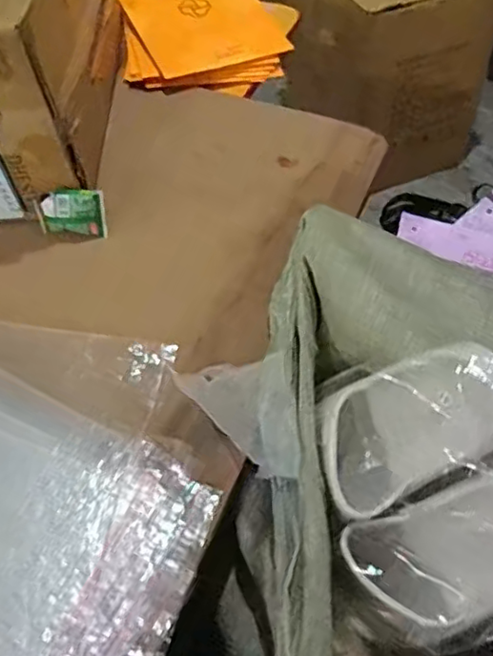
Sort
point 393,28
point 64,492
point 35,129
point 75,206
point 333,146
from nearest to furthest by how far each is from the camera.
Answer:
point 64,492 → point 35,129 → point 75,206 → point 333,146 → point 393,28

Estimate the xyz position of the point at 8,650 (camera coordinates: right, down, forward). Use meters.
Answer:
(-0.170, 0.230, 0.471)

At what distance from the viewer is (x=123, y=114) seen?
2.741 feet

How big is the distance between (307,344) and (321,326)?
35mm

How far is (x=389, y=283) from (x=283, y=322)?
115 millimetres

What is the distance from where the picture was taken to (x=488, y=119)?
1751 mm

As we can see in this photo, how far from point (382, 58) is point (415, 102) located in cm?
14.5

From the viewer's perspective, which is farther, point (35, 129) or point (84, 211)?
point (84, 211)

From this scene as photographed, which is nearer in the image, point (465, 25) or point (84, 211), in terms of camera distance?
point (84, 211)

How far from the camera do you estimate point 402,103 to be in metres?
1.402

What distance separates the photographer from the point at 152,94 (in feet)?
2.786

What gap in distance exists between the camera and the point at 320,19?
4.376 ft

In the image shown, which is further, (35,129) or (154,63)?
(154,63)

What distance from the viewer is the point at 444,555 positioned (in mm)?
473

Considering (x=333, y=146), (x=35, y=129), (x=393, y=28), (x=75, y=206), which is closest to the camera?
(x=35, y=129)

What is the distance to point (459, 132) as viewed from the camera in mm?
1505

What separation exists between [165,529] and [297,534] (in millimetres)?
108

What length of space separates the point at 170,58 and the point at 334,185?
1.061 ft

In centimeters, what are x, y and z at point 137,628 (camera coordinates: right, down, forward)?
(-7.9, 22.2, 48.0)

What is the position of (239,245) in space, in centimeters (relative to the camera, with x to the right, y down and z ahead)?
(-0.7, -9.6, 70.2)

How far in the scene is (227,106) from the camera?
2.778 ft

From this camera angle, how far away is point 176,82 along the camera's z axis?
33.52 inches

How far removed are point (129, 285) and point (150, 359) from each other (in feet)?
0.563
